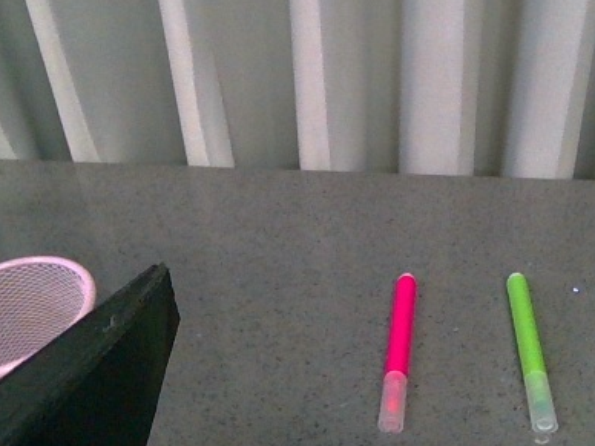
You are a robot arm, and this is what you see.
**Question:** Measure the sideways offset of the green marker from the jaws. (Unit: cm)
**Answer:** 10.7 cm right

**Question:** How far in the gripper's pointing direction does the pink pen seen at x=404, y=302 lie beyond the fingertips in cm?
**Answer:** 26.4 cm

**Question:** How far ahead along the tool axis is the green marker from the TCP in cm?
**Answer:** 24.8 cm

